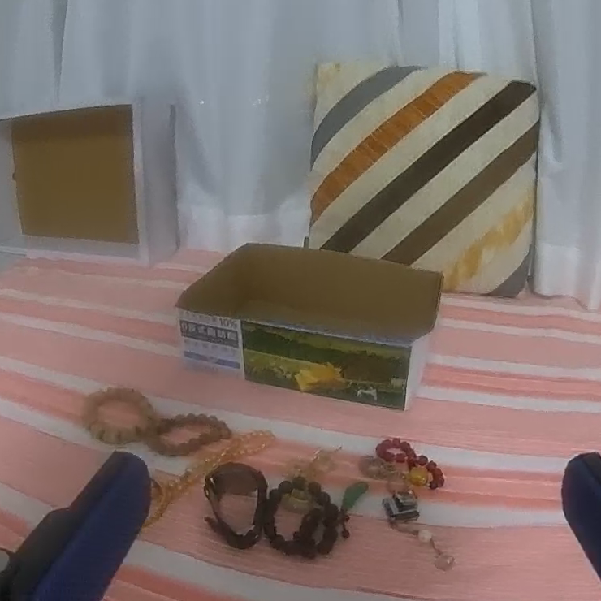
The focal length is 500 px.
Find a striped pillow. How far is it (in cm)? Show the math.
Position in the image: (424, 157)
Opposite edges: (311, 172), (535, 186)
Apparent size = √((535 − 311)² + (186 − 172)²) = 224 px
True size ≈ 38.2 cm
Distance = focal length × true size / apparent size = 500 × 38.2 / 224 = 85.3 cm
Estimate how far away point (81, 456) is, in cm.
40.9
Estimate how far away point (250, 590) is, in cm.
30.6
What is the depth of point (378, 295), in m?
0.684
